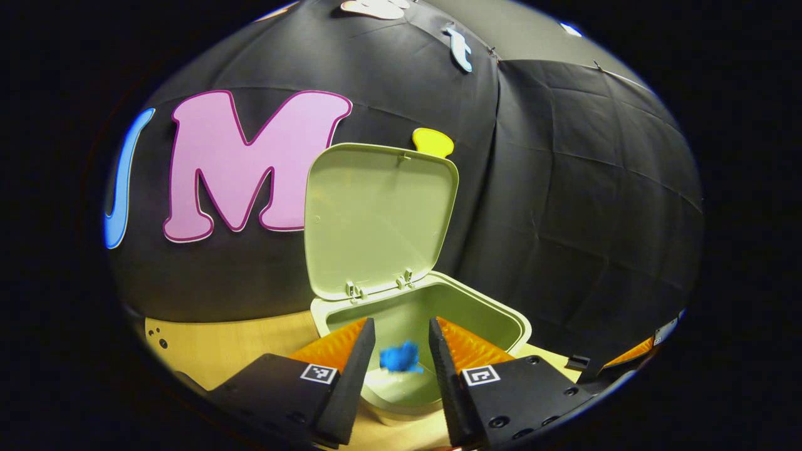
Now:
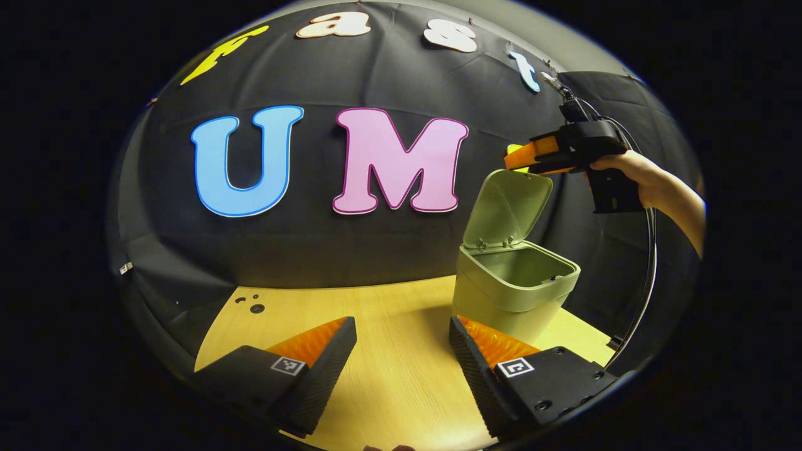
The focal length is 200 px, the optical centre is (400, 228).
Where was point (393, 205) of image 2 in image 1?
[235, 226]
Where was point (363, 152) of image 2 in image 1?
[189, 153]
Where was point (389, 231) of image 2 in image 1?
[239, 261]
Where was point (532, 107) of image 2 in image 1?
[458, 87]
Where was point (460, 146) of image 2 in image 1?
[336, 130]
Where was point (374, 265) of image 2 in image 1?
[240, 304]
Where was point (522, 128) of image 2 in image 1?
[438, 108]
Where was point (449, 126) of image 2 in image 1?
[322, 101]
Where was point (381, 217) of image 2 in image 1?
[226, 242]
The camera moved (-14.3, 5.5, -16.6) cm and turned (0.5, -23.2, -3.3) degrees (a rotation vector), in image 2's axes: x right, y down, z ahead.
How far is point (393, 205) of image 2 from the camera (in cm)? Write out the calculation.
In image 1: (235, 226)
Lens distortion: too large to triangulate
Estimated depth ≈ 52.1 cm
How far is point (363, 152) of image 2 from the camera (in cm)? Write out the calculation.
In image 1: (189, 153)
Lens distortion: too large to triangulate
Estimated depth ≈ 44.2 cm
